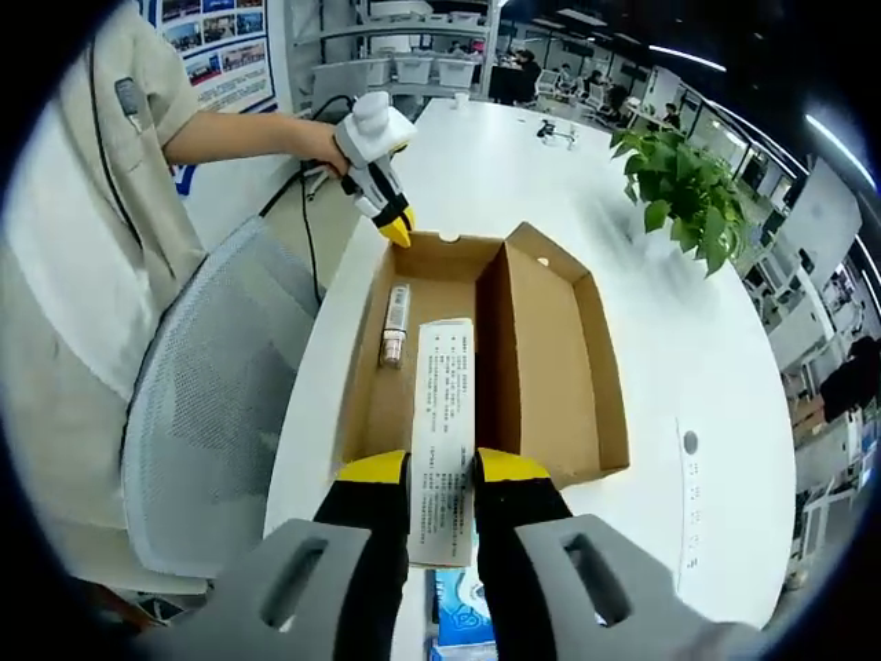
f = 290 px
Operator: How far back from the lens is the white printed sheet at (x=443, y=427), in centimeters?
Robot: 12 cm
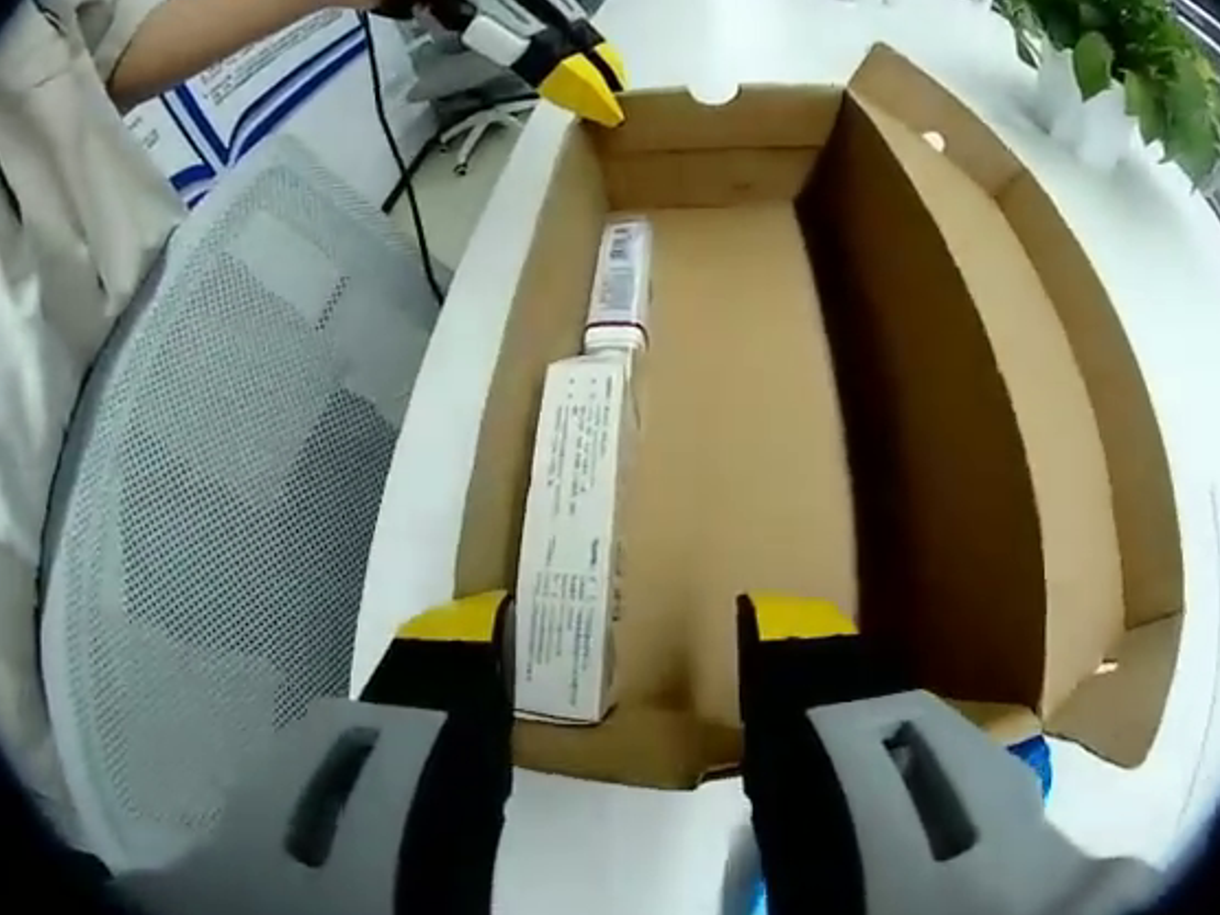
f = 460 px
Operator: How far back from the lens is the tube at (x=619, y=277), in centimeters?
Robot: 22 cm
